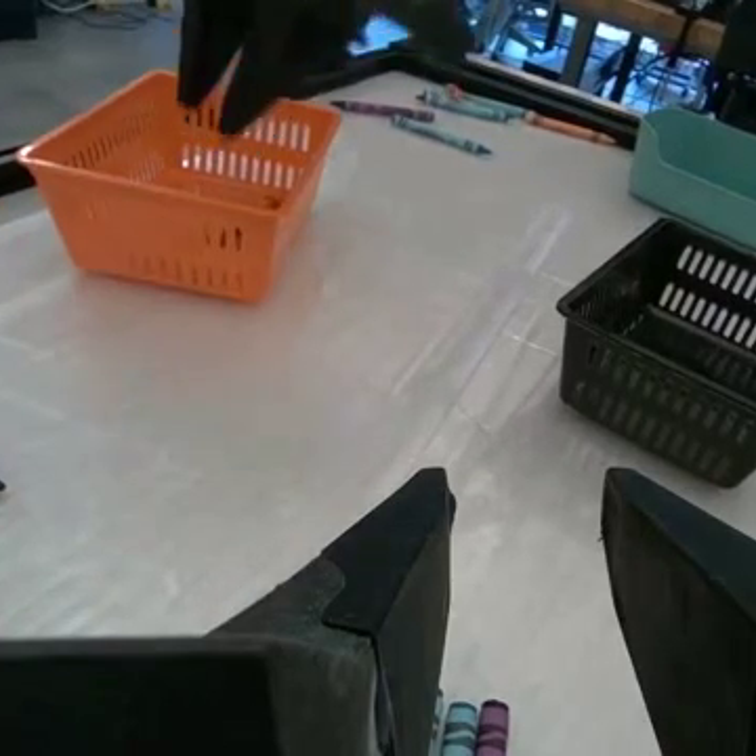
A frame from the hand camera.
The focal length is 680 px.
[request] In terms of the image's left and right, which way does the black basket at (x=702, y=332) go to reach the orange basket at (x=179, y=202)? Return JSON.
[reply] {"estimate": "left"}
[request] To decrease the distance from the orange basket at (x=179, y=202), which vertical direction in the image should the gripper take? Return JSON.
[reply] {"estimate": "up"}
[request] Moving the black basket at (x=702, y=332) toward the orange basket at (x=179, y=202): up or down, as seen in the picture? Return JSON.
[reply] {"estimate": "up"}
[request] Moving 20 inches along the pointing direction, do the gripper's fingertips overshoot the black basket at (x=702, y=332)? Return JSON.
[reply] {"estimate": true}
